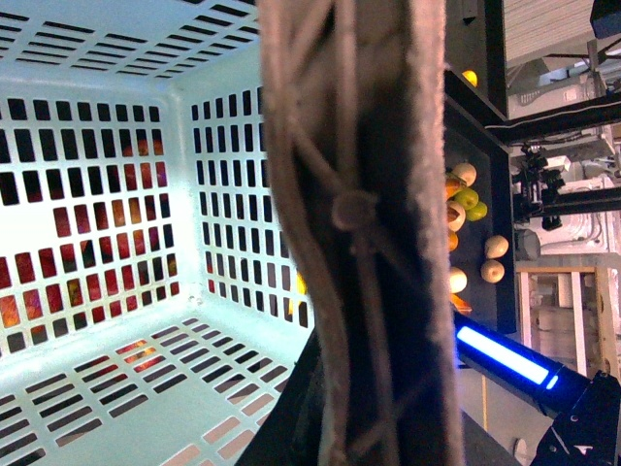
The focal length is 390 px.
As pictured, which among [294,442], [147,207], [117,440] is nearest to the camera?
[294,442]

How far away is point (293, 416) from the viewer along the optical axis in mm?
72

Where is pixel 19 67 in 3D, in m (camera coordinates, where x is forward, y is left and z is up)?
(0.246, 0.187, 0.110)

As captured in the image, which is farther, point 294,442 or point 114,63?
point 114,63

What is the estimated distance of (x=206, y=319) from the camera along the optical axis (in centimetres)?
36.0

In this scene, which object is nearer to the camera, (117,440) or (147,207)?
(117,440)

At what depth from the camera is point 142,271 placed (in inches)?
13.07

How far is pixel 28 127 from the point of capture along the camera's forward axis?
0.842ft

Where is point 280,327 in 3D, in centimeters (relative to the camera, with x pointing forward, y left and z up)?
(32.4, 2.5, -7.5)

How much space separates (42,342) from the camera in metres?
0.28

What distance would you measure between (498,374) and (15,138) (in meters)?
0.47

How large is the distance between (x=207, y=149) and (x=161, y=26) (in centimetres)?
12.2

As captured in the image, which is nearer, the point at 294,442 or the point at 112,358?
the point at 294,442

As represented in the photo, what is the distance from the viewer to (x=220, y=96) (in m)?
0.30

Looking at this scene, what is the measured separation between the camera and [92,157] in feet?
0.95

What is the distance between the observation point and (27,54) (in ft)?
0.75

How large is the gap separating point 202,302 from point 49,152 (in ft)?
0.59

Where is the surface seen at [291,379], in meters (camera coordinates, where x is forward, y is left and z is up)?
(0.080, 0.004, -0.029)

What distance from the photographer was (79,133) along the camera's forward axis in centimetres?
27.9

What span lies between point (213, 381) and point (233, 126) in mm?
193

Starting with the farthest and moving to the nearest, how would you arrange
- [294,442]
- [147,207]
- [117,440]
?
[147,207]
[117,440]
[294,442]

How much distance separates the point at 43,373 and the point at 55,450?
0.264 feet
